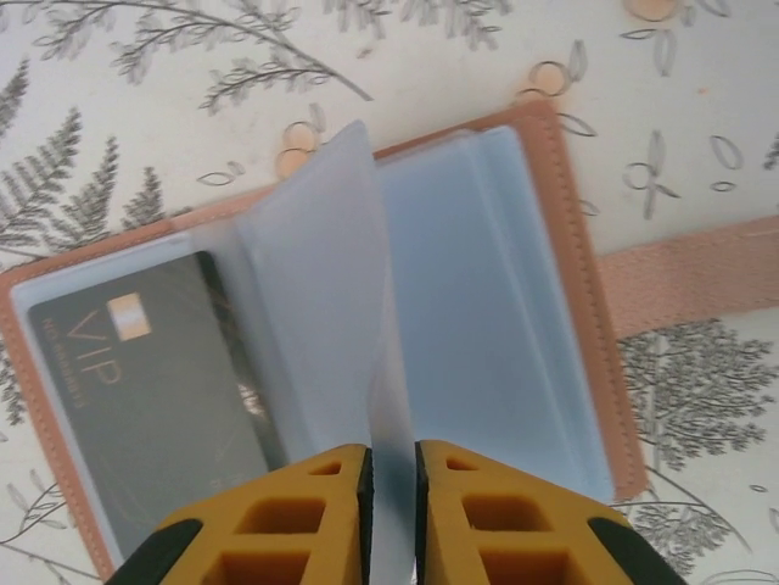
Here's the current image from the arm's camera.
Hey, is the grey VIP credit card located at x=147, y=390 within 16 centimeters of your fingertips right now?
Yes
